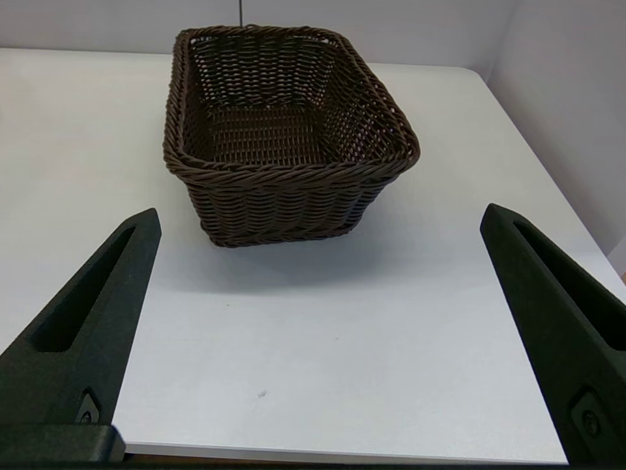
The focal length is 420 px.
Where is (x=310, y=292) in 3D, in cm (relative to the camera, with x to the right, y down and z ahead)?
(-0.3, 4.6, 33.7)

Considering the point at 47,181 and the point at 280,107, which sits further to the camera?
the point at 280,107

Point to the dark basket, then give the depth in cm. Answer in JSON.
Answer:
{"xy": [287, 131], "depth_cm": 51.5}

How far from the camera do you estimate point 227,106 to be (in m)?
0.539

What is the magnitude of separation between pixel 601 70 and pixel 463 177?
7.18 inches

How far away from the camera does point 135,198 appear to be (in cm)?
41.1

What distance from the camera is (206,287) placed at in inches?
13.07

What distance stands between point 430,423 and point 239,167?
0.212 meters

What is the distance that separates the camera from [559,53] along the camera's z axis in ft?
1.774

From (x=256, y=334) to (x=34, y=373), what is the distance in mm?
242

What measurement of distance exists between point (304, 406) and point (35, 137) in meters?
0.455

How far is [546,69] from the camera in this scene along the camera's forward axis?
1.857 ft

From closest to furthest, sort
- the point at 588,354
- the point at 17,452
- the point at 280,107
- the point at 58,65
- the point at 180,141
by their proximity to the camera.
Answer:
1. the point at 17,452
2. the point at 588,354
3. the point at 180,141
4. the point at 280,107
5. the point at 58,65

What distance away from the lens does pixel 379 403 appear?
27.3 centimetres

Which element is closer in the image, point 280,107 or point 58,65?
point 280,107

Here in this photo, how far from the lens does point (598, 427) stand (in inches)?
3.14

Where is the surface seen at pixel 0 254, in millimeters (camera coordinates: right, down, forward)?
(-270, 17, 343)

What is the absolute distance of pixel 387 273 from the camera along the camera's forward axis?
0.359 meters
